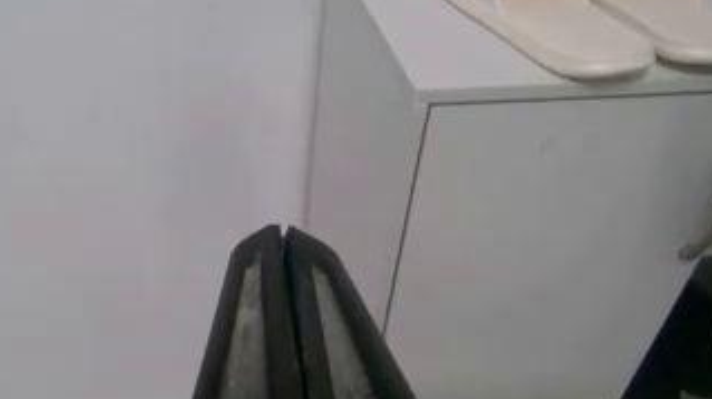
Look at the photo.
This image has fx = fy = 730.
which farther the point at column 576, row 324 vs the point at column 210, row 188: point at column 210, row 188
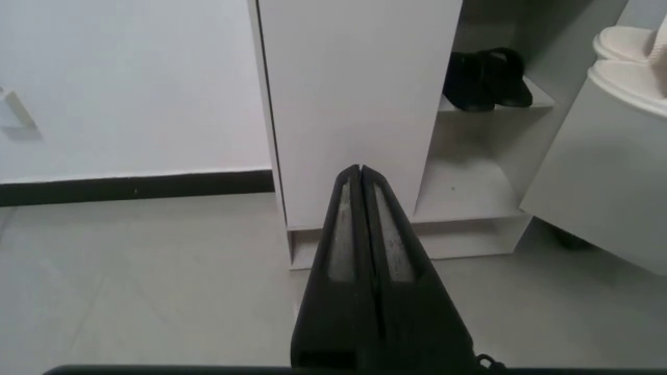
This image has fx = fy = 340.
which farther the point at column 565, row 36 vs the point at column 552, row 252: point at column 552, row 252
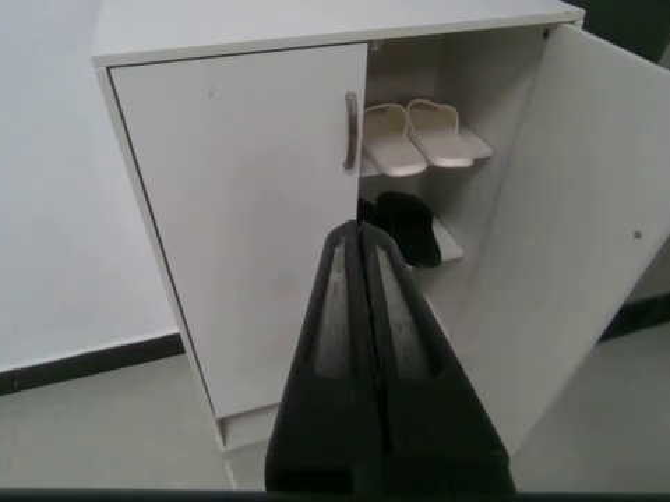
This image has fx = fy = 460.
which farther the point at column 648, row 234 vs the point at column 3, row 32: point at column 3, row 32
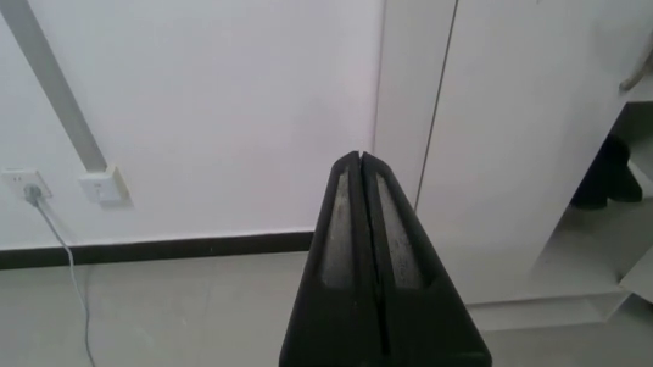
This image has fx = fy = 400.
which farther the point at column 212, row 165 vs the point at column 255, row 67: point at column 212, row 165
